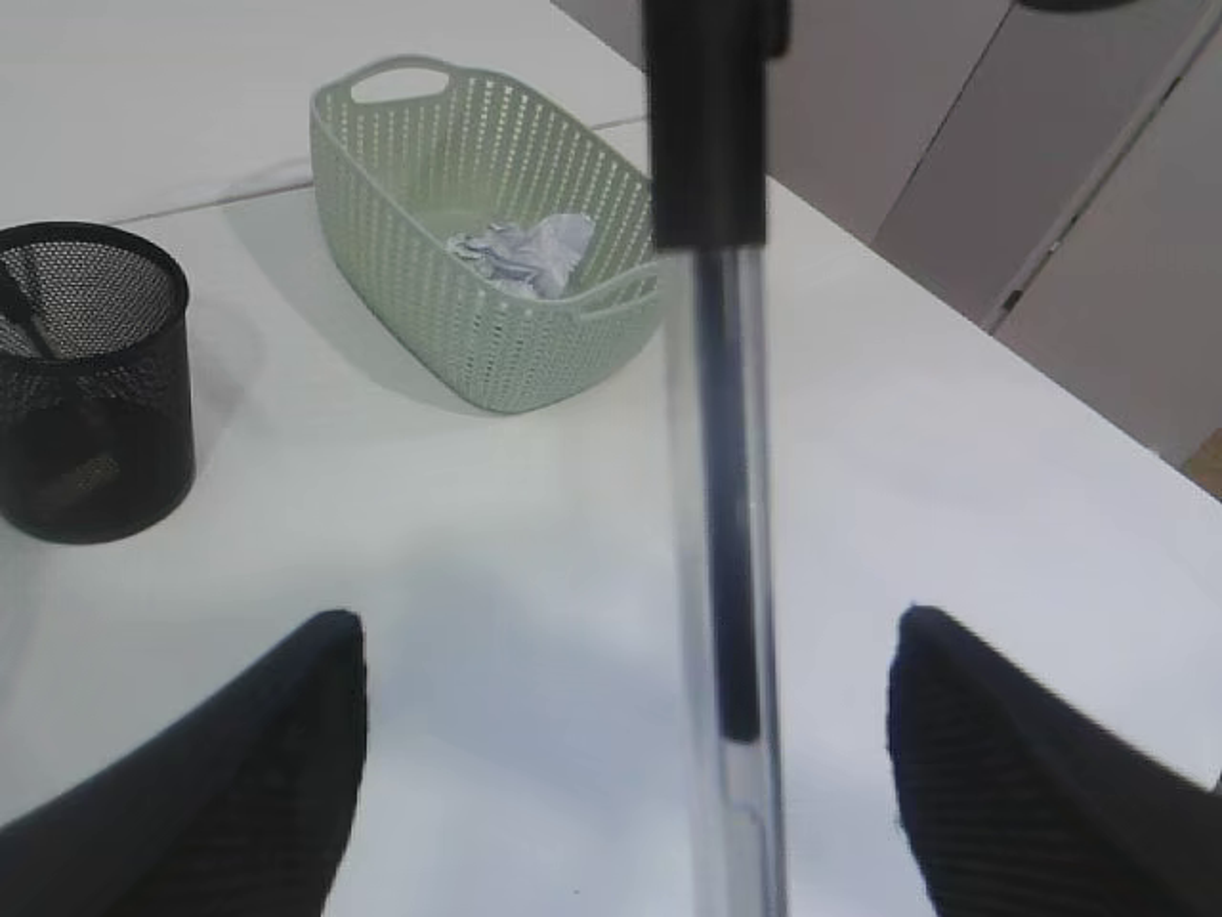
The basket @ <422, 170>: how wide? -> Approx. 226mm.
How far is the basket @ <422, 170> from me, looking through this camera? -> Approx. 605mm.
